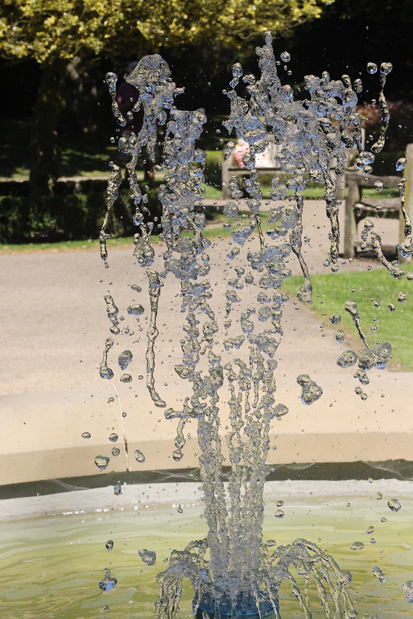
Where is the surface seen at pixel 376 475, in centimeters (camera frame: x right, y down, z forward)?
(72, 70, 637)

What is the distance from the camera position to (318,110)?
236 inches

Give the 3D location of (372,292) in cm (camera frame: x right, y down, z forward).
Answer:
(147, -15, 1329)

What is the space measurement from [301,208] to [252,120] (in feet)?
1.32

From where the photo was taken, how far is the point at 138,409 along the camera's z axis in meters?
6.52

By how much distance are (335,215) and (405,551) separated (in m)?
1.61

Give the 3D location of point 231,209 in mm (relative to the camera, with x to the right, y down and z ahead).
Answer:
(88, -356, 5348)

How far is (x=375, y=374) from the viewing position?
7437mm

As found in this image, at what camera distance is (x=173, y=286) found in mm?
14172

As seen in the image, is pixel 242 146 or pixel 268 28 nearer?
pixel 268 28

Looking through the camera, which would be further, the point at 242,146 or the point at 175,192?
the point at 242,146

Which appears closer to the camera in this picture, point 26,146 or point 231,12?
point 231,12

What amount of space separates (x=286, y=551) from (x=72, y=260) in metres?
12.4

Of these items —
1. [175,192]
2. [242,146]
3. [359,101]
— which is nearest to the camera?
[175,192]

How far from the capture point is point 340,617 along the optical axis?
4.79 meters

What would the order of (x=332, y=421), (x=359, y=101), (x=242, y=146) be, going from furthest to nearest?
(x=359, y=101)
(x=242, y=146)
(x=332, y=421)

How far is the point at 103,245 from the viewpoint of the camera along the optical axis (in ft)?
20.7

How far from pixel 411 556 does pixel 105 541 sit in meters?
1.24

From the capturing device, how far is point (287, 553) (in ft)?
16.0

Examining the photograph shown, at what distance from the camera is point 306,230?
19.3m

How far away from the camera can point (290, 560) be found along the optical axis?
4.85 meters

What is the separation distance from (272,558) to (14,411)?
196cm

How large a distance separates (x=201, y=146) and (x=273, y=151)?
12790 millimetres
